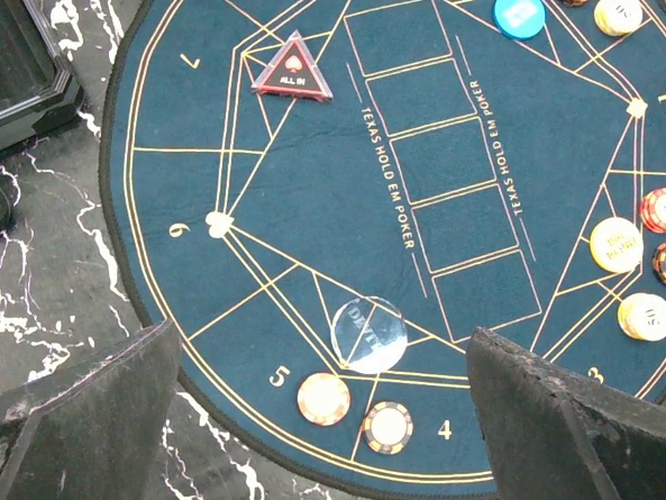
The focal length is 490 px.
Q: How wide must the gripper open to fit around the disc?
A: 2.5 inches.
Q: Distance of the disc from the lens?
A: 16.0 inches.
